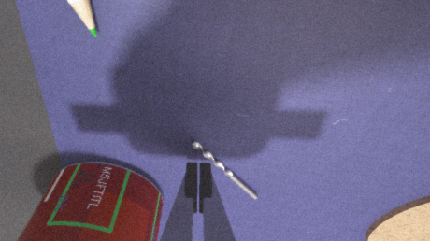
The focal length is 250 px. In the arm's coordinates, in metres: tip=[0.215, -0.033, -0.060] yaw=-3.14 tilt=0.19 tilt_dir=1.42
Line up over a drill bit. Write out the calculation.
Drill bit: at (225, 170)
Where the gripper would land: (199, 155)
Offset right in the image: about 0.016 m
Offset up in the image: about -0.009 m
Image right, in the arm's axes = (cos(yaw), sin(yaw)) = (cos(-3.14), sin(-3.14)) = (-1.000, -0.002)
Image up, in the arm's axes = (-sin(yaw), cos(yaw)) = (0.002, -1.000)
Move = offset right * image right + offset up * image up = 0.016 * (-1.000, -0.002) + (-0.009) * (0.002, -1.000) = (-0.016, 0.009) m
Goal = tip + move = (0.215, -0.033) + (-0.016, 0.009) = (0.199, -0.024) m
Distance to move = sqrt((-0.016)^2 + 0.009^2) = 0.018 m
Lined up to begin with (within 0.02 m)? 0.018 < 0.02, so yes
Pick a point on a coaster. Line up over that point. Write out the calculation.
Coaster: at (417, 231)
Where the gripper would land: (199, 155)
Offset right in the image: about 0.156 m
Offset up in the image: about -0.067 m
Image right, in the arm's axes = (cos(yaw), sin(yaw)) = (cos(-3.14), sin(-3.14)) = (-1.000, -0.002)
Image up, in the arm's axes = (-sin(yaw), cos(yaw)) = (0.002, -1.000)
Move = offset right * image right + offset up * image up = 0.156 * (-1.000, -0.002) + (-0.067) * (0.002, -1.000) = (-0.156, 0.067) m
Goal = tip + move = (0.215, -0.033) + (-0.156, 0.067) = (0.059, 0.034) m
Distance to move = sqrt((-0.156)^2 + 0.067^2) = 0.170 m
Lined up to begin with (within 0.02 m)? 0.170 >= 0.02, so no
